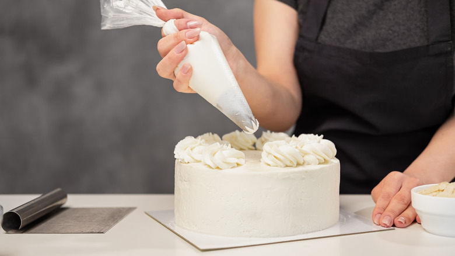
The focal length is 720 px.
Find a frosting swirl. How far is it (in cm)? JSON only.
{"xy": [222, 156], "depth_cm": 81.9}
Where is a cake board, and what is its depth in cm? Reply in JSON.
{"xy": [231, 242], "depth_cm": 78.6}
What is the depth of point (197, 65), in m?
0.818
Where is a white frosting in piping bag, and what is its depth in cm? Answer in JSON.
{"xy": [215, 79], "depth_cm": 81.5}
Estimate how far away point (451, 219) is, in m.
0.796
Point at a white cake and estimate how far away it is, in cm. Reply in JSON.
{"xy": [256, 185], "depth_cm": 80.0}
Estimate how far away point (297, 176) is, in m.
0.816
